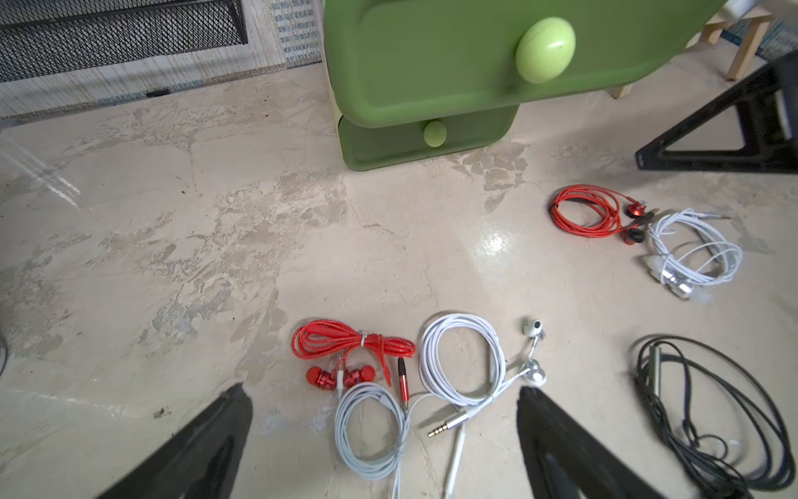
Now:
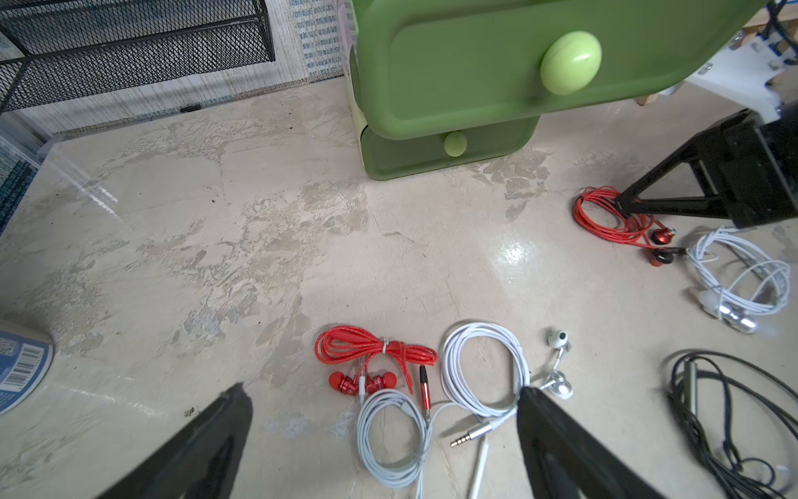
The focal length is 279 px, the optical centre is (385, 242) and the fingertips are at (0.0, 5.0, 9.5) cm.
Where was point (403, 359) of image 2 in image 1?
[381, 351]
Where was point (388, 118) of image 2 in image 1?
[362, 104]
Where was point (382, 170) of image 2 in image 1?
[361, 160]
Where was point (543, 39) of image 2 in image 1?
[517, 25]
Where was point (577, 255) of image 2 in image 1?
[552, 245]
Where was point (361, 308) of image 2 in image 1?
[340, 301]
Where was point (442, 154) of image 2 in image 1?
[422, 145]
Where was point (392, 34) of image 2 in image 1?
[361, 14]
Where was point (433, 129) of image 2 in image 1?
[409, 116]
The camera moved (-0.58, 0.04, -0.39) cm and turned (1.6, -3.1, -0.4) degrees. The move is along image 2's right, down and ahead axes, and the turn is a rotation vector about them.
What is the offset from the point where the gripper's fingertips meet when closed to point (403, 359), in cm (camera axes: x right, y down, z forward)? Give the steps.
In image 1: (381, 351)
Lens distortion: small
Corrected for the turn = (381, 351) rotated by (-1.6, 3.1, 0.4) degrees = (395, 360)
Parallax in x = 395 - 403 = -8 px, too small to triangulate
Estimated depth ≈ 20.3 cm
Right of the camera ≈ 1.3 cm
Down from the camera ≈ 7.9 cm
From the fingertips = (right, down, depth) - fingertips = (1.3, 7.9, 20.3) - (0.0, 5.0, 9.5) = (1.3, 2.9, 10.8) cm
Between the fingers? no
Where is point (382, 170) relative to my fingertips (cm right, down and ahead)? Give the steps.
In image 1: (361, 160)
Lens distortion: small
Corrected for the turn = (361, 160) rotated by (-1.6, 3.1, 0.4) degrees = (377, 169)
Parallax in x = 377 - 382 = -5 px, too small to triangulate
Estimated depth ≈ 31.0 cm
Right of the camera ≈ -0.4 cm
Down from the camera ≈ -7.5 cm
From the fingertips = (right, down, depth) - fingertips = (-0.4, -7.5, 31.0) - (0.0, 5.0, 9.5) = (-0.4, -12.5, 21.5) cm
Between the fingers? no
